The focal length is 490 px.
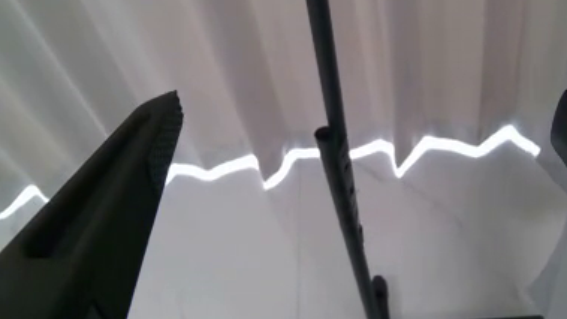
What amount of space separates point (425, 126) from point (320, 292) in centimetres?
59.2

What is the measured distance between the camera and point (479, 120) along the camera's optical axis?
4.669ft

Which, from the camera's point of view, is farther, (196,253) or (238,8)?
(196,253)

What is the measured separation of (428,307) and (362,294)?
16.36 inches

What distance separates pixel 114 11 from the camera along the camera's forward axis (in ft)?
3.802

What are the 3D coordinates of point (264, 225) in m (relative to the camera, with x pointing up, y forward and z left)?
(-0.183, 1.408, 0.049)

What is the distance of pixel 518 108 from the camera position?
1384 millimetres

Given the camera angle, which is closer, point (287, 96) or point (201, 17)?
point (201, 17)

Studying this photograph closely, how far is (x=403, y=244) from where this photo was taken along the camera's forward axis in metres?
1.282

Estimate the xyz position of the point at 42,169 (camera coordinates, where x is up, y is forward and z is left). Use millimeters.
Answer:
(-28, 1582, 733)

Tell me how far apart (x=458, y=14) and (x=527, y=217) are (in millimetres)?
562

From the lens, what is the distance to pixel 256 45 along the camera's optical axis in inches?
49.40

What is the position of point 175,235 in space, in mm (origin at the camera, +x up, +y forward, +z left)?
(-213, 1446, 299)

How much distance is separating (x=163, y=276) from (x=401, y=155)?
75.1 cm

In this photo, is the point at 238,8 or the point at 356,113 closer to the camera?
the point at 238,8

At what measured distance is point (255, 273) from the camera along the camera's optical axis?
1.317m

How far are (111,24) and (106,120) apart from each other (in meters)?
0.330

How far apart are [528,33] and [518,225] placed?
0.498 m

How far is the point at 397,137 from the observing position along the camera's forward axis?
4.738 feet

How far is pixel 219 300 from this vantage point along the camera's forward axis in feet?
4.229

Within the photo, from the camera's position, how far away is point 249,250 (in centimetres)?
136.4
